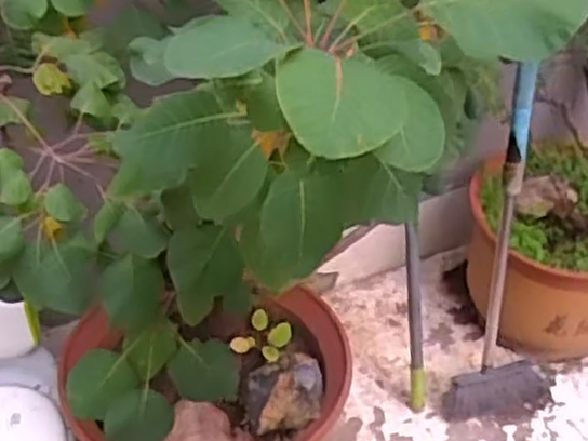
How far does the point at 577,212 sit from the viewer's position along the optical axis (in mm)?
1616

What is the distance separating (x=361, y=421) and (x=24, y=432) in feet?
2.147

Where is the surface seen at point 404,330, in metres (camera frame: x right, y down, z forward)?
(0.238, 0.237, 1.704)

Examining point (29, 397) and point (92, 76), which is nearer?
point (92, 76)

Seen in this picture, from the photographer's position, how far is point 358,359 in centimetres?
165.2

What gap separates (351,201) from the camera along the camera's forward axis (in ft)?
1.632

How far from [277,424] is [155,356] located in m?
0.343

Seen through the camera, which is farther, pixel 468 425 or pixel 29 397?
pixel 468 425

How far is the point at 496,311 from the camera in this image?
157.8cm

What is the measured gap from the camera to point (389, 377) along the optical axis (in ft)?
5.327

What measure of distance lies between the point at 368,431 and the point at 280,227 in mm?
1103

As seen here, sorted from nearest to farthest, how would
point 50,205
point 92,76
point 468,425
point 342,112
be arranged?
point 342,112 → point 50,205 → point 92,76 → point 468,425

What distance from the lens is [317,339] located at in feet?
4.084

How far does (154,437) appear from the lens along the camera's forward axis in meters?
0.877

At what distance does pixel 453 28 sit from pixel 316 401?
2.694 feet

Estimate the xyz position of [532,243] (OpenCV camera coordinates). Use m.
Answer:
(0.446, 0.047, 1.516)

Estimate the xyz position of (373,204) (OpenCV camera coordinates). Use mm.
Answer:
(49, -9, 501)

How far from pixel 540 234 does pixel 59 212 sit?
3.403 feet

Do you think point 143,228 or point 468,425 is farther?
point 468,425

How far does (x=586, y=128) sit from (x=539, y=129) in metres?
0.091

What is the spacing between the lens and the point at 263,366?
1.221 m

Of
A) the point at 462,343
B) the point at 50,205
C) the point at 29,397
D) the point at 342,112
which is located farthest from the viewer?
the point at 462,343

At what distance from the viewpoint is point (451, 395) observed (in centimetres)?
155.0
